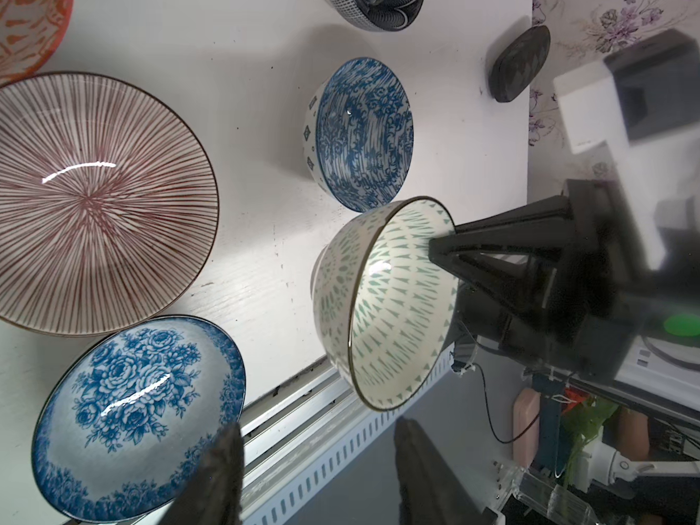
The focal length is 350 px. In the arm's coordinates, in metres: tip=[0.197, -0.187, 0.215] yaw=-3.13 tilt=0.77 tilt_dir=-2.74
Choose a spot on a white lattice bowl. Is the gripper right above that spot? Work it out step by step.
White lattice bowl: at (385, 296)
Going straight down, the gripper lands at: (148, 288)
Gap right in the picture: about 0.141 m
Gap up in the picture: about -0.024 m
Picture right, in the arm's axes = (cos(yaw), sin(yaw)) = (cos(-3.13), sin(-3.13)) = (-1.000, -0.012)
Picture up, in the arm's axes = (-sin(yaw), cos(yaw)) = (0.012, -1.000)
Move = gap right * picture right + gap up * picture up = 0.141 * (-1.000, -0.012) + (-0.024) * (0.012, -1.000) = (-0.141, 0.022) m
New position = tip + move = (0.197, -0.187) + (-0.141, 0.022) = (0.056, -0.165) m
Length of the move = sqrt((-0.141)^2 + 0.022^2) = 0.143 m
Lined up (within 0.02 m)? 0.143 >= 0.02, so no
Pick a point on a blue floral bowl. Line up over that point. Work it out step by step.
Blue floral bowl: at (360, 128)
Going straight down, the gripper lands at: (148, 288)
Gap right in the picture: about 0.209 m
Gap up in the picture: about 0.098 m
Picture right, in the arm's axes = (cos(yaw), sin(yaw)) = (cos(-3.13), sin(-3.13)) = (-1.000, -0.012)
Picture up, in the arm's axes = (-sin(yaw), cos(yaw)) = (0.012, -1.000)
Move = gap right * picture right + gap up * picture up = 0.209 * (-1.000, -0.012) + 0.098 * (0.012, -1.000) = (-0.208, -0.101) m
New position = tip + move = (0.197, -0.187) + (-0.208, -0.101) = (-0.011, -0.288) m
Length of the move = sqrt((-0.208)^2 + (-0.101)^2) = 0.231 m
Lined up already (within 0.02 m)? 0.231 >= 0.02, so no
